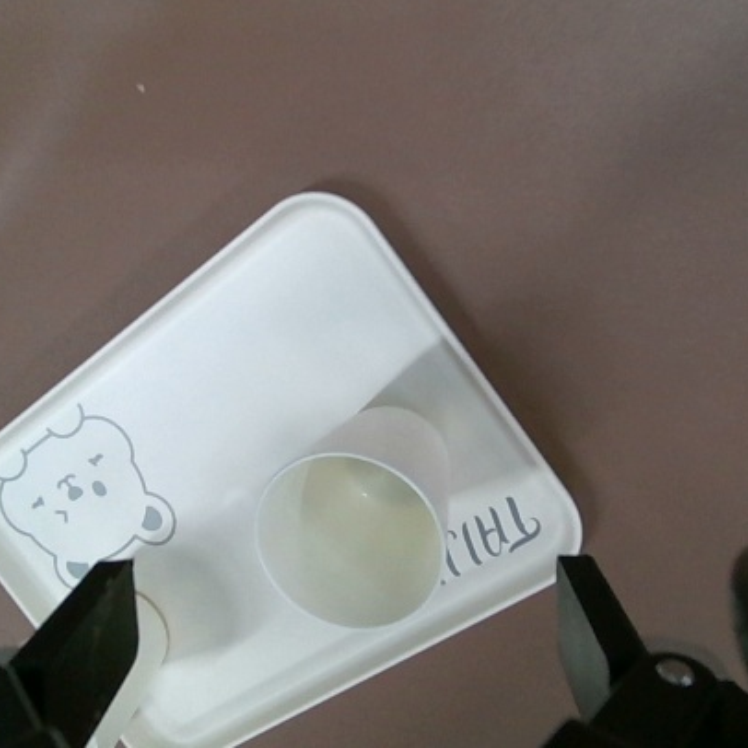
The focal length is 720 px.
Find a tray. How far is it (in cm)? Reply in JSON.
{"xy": [144, 461], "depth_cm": 38.7}
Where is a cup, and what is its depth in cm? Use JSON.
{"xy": [354, 516], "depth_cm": 33.6}
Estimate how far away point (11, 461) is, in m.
0.407
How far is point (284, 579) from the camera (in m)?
0.290
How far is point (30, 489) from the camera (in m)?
0.408
